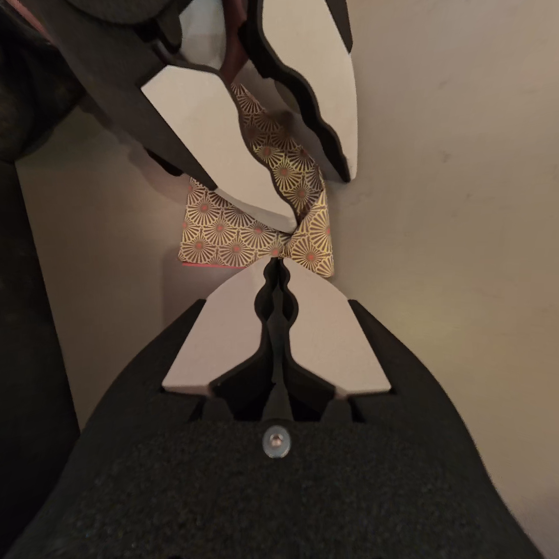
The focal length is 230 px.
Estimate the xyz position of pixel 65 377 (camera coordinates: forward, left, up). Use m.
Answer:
(0.159, 0.145, -0.066)

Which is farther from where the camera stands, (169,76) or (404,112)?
(404,112)

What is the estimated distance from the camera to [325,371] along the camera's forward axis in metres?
0.067

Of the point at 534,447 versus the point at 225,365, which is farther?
the point at 534,447

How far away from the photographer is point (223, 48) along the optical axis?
10.6 cm

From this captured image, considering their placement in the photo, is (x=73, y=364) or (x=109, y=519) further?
(x=73, y=364)

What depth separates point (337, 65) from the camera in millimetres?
100

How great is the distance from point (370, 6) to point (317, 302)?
200 millimetres

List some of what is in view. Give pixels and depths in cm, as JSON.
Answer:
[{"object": "table", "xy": [438, 181], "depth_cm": 13.9}, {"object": "paper", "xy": [230, 239], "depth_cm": 15.2}]

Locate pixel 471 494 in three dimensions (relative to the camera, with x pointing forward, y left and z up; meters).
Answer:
(0.046, -0.037, -0.042)

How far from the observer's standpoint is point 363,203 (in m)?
0.143

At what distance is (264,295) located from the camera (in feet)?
0.323

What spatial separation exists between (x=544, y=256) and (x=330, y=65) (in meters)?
0.149

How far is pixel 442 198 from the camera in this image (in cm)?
13.8

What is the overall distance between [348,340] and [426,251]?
9.4 cm

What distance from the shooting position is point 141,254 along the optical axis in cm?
16.0

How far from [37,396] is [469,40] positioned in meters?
0.338

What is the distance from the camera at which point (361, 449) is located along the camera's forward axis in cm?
4.8
